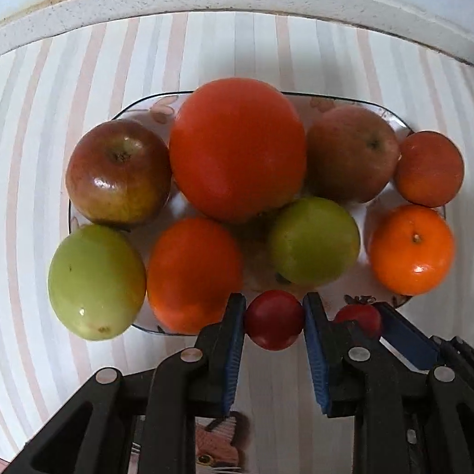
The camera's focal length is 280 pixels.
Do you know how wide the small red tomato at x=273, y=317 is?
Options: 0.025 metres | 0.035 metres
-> 0.025 metres
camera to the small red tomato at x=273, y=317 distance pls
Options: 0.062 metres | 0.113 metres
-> 0.113 metres
